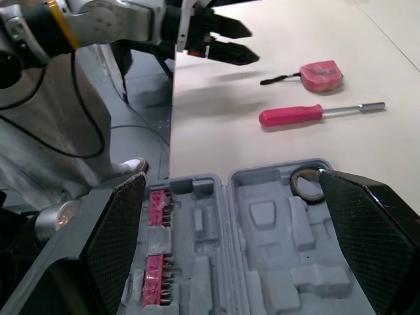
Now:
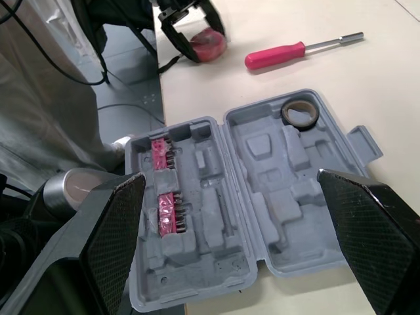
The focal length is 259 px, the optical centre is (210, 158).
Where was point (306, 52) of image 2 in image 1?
[324, 115]
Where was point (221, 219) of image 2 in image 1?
[210, 297]
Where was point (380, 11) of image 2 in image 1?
[404, 82]
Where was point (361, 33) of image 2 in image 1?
[383, 103]
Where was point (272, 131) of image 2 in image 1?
[278, 199]
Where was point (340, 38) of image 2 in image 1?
[360, 106]
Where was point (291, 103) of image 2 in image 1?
[302, 171]
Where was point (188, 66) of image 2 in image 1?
[201, 113]
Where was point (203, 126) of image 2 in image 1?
[206, 183]
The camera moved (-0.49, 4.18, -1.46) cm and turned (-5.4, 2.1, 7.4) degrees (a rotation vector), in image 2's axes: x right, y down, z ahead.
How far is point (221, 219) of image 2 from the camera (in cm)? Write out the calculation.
Match in image 1: (210, 297)
Lens distortion: small
Without the rotation = (210, 297) rotated by (5.4, -2.1, -7.4) degrees = (216, 266)
Shift in y = 266 − 219 = 47 px
Pixels from centre = 266 − 158 = 108 px
Depth = (focal length × move down − pixels from centre × move ahead) ÷ shift = (259 × 4.18 − 108 × (-1.46)) ÷ 47 = (1082.62 − (-157.68)) ÷ 47 = 1240.3 ÷ 47 = 26.4 cm
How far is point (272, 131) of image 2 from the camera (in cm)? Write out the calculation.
Match in image 1: (278, 199)
Lens distortion: small
Without the rotation = (278, 199) rotated by (5.4, -2.1, -7.4) degrees = (270, 166)
Shift in y = 166 − 131 = 35 px
Pixels from centre = 166 − 158 = 8 px
Depth = (focal length × move down − pixels from centre × move ahead) ÷ shift = (259 × 4.18 − 8 × (-1.46)) ÷ 35 = (1082.62 − (-11.68)) ÷ 35 = 1094.3 ÷ 35 = 31.3 cm
